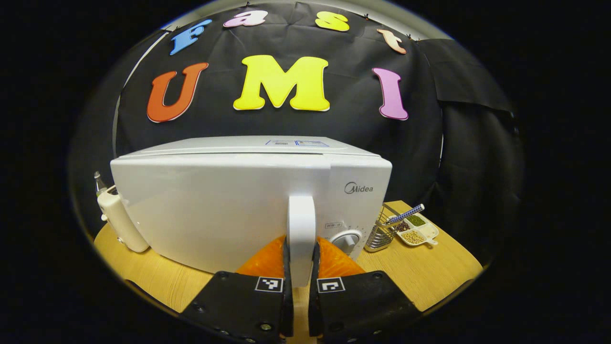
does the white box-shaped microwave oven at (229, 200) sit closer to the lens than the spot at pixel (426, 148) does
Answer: yes
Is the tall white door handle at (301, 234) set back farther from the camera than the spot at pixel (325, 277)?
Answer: yes
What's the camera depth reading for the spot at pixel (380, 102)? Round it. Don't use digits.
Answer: fifty-one centimetres
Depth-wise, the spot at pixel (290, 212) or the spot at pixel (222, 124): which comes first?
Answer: the spot at pixel (290, 212)
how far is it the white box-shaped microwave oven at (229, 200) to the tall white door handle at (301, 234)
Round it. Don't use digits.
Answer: seven centimetres
